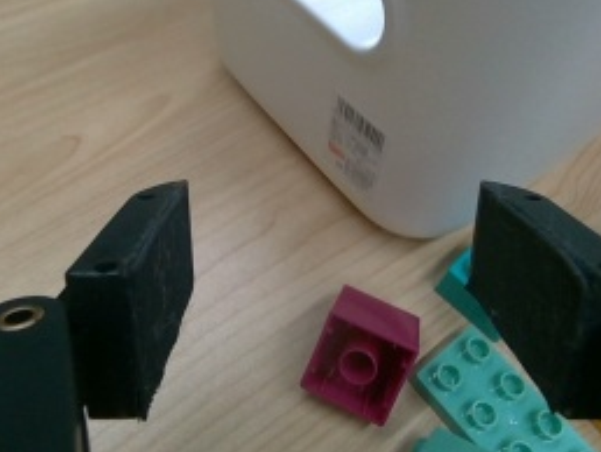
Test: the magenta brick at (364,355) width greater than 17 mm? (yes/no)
Yes.
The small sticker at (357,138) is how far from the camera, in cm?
19
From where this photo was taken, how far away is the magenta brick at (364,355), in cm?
18
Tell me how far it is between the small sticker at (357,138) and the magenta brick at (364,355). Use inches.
3
